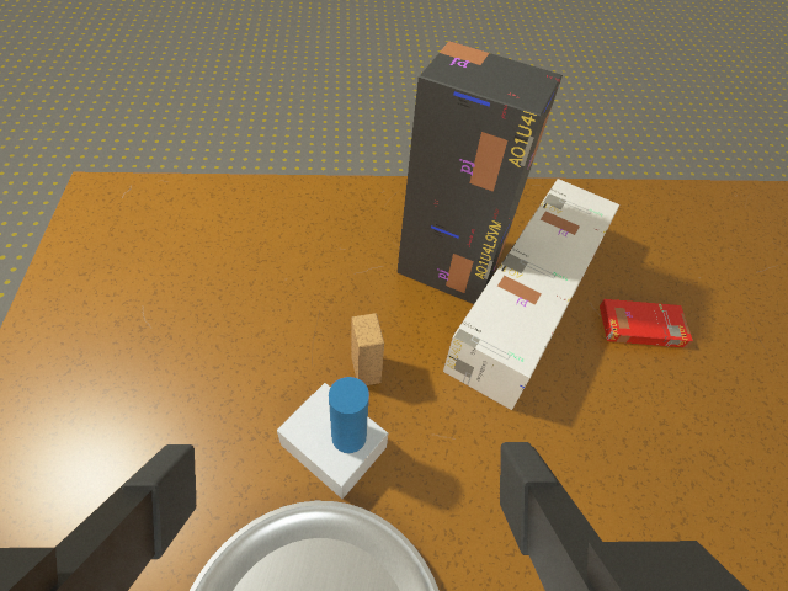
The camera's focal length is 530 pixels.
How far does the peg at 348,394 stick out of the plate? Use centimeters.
6.4cm
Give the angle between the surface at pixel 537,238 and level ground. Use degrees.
0°
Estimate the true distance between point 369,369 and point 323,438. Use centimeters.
6.4cm
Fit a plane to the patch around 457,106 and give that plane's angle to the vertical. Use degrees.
0°
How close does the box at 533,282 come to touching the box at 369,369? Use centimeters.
5.2cm
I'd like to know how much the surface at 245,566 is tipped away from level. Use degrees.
13°
